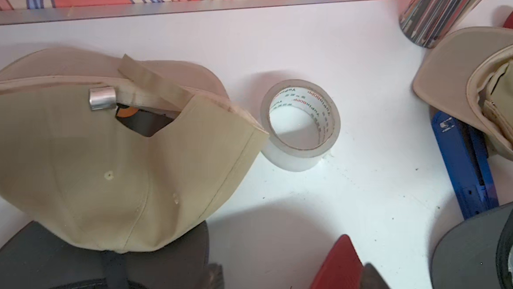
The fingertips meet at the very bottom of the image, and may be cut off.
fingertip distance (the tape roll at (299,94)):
11.5 in
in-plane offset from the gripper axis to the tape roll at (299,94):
right by 0.6 in, down by 2.5 in
